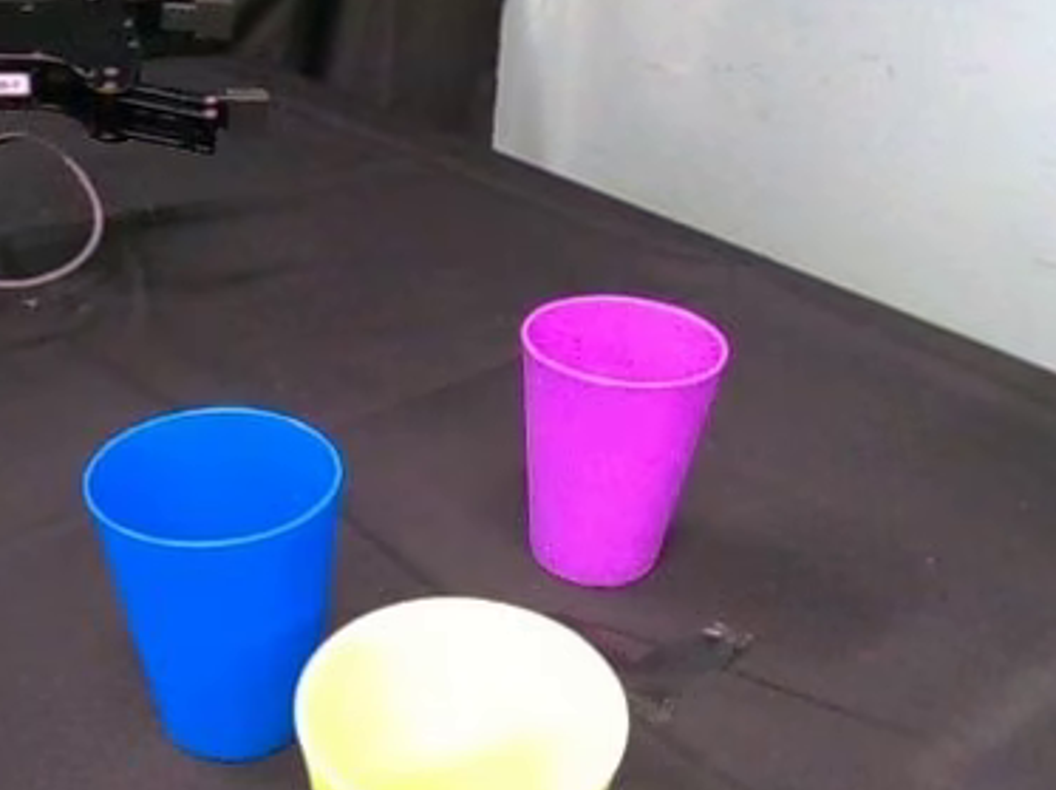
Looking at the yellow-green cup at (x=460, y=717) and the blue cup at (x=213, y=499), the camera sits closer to the yellow-green cup.
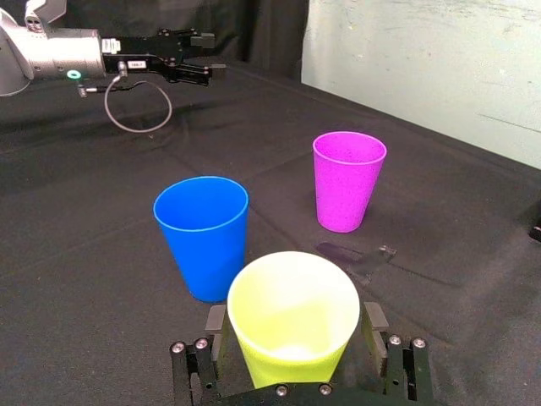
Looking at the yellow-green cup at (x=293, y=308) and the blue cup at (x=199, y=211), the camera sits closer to the yellow-green cup.
